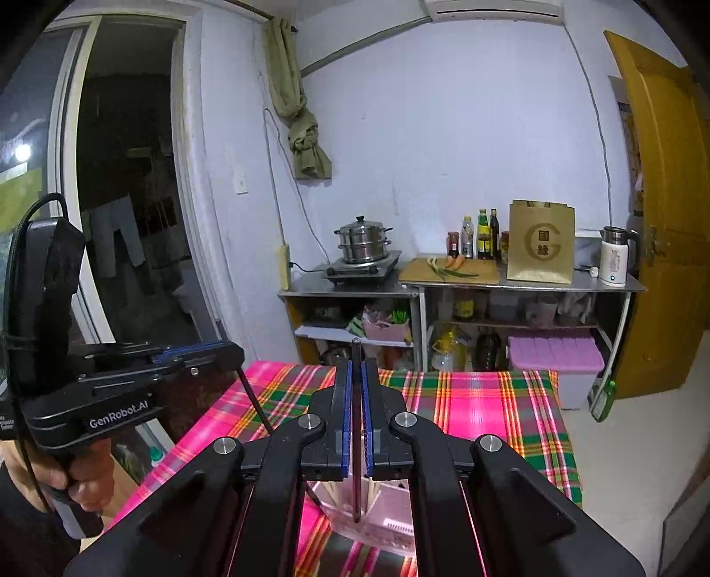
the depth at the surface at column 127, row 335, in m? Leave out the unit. 2.13
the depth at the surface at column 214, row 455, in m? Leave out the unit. 0.06
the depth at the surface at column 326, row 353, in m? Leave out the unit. 1.64
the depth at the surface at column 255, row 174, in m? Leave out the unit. 1.22
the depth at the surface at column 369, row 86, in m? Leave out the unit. 1.24
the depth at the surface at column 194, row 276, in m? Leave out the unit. 1.66
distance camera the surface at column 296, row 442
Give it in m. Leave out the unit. 0.07
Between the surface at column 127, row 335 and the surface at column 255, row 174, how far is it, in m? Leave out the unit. 2.34
